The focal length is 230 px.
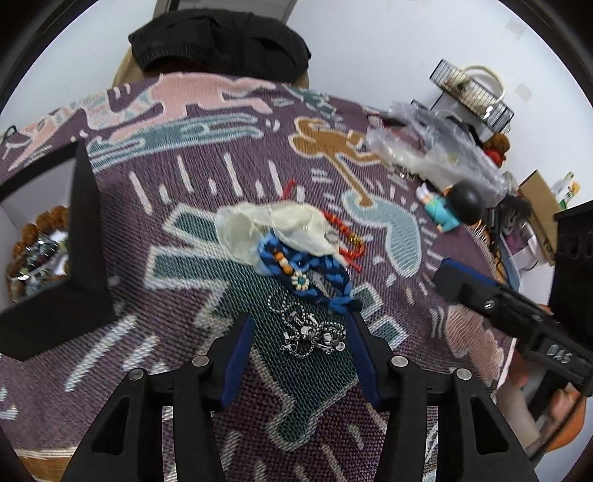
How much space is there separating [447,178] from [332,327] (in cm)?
29.5

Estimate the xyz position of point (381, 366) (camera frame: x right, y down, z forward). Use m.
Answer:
(0.031, 0.041, 0.075)

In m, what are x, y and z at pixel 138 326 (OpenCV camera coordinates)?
(-0.095, 0.041, 0.107)

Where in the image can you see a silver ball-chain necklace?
(315, 332)

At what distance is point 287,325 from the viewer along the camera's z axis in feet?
0.467

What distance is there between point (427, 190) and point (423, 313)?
216 mm

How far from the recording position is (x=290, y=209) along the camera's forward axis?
167 mm

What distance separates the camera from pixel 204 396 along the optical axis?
2.36 inches

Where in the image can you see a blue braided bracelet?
(292, 266)

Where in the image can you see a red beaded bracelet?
[348, 240]

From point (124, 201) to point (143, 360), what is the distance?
0.408 feet

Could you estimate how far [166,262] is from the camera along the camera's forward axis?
0.134 m

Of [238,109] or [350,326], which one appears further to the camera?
[238,109]

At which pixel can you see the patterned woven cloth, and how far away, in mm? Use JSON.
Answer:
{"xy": [262, 395], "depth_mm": 114}

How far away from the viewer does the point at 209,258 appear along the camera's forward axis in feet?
0.482

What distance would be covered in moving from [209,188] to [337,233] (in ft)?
0.388

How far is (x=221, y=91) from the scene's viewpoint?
0.276m

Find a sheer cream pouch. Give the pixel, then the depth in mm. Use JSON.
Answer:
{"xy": [274, 226], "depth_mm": 141}

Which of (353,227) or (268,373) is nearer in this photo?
(268,373)

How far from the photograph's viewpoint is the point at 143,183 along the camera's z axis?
15.6cm

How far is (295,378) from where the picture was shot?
0.126 metres
